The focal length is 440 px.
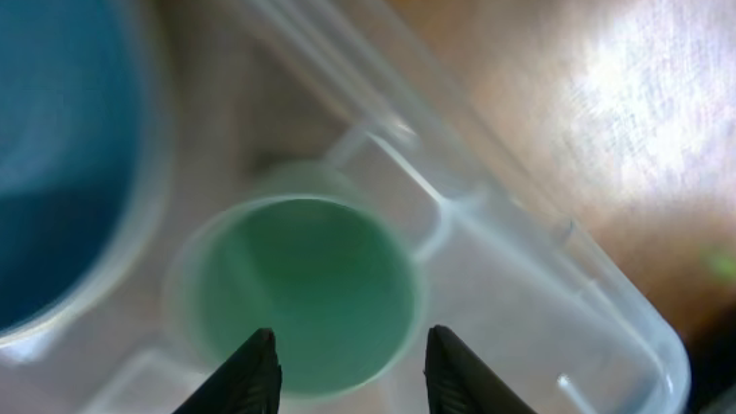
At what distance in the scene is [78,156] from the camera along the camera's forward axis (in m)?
0.185

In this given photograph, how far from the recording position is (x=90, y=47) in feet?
0.582

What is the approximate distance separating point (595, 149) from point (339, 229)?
148 millimetres

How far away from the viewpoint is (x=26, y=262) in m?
0.181

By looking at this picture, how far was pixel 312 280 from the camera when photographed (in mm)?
217

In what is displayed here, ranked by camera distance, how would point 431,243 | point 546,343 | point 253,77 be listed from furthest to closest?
point 546,343, point 431,243, point 253,77

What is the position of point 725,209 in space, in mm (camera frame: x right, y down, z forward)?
(219, 1, 271)

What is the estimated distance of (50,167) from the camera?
0.186m

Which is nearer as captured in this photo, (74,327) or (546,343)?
(74,327)

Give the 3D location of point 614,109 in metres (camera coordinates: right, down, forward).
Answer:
(0.133, -0.053, 0.236)

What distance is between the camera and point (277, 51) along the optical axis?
7.88 inches

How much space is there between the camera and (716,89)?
242 millimetres

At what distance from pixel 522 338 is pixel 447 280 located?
70 mm

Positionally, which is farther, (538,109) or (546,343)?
(546,343)

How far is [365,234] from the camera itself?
228mm

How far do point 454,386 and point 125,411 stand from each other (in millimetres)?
256

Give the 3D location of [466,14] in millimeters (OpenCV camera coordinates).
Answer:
(47, -93, 208)

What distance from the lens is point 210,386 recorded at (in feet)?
0.220

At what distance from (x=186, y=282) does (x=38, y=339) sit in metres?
0.086

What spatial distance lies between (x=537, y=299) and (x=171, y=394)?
0.226 m

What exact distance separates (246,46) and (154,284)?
0.132 meters

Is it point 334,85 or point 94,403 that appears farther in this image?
point 94,403

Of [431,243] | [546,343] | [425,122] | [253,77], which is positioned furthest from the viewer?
[546,343]
